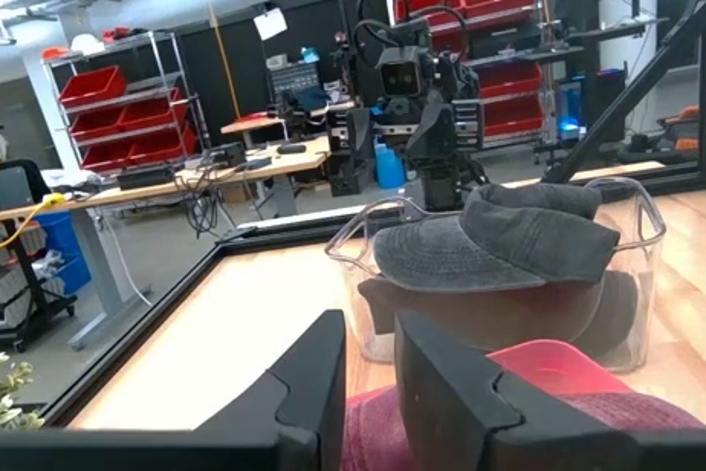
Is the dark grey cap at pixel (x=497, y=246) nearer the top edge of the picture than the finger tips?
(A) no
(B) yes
(B)
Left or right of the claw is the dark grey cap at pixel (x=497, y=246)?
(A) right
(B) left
(A)
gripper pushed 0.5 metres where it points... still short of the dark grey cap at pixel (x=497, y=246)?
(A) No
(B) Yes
(A)
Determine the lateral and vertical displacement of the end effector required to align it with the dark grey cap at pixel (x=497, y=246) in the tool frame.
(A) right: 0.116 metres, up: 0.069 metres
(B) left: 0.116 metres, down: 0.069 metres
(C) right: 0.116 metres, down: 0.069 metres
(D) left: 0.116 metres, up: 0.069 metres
(C)
